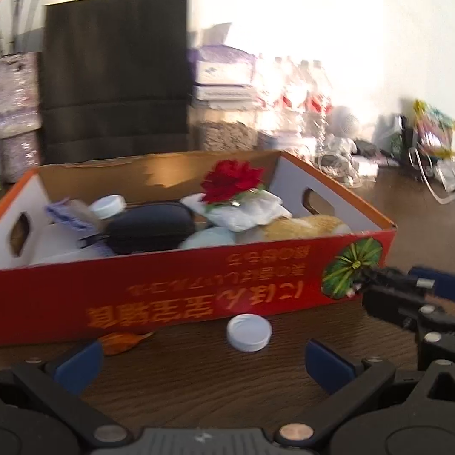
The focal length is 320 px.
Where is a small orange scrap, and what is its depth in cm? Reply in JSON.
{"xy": [121, 341], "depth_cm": 20.6}
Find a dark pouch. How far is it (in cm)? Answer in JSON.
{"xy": [149, 230], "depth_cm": 23.1}
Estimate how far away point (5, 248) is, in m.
0.234
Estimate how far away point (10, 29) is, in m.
0.361
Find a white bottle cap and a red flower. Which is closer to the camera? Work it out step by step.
White bottle cap: at (248, 332), depth ≈ 21.6 cm
Red flower: at (234, 182), depth ≈ 25.7 cm
Comparison: 21.6 < 25.7
Closer to the camera: white bottle cap
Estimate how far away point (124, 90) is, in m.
0.465
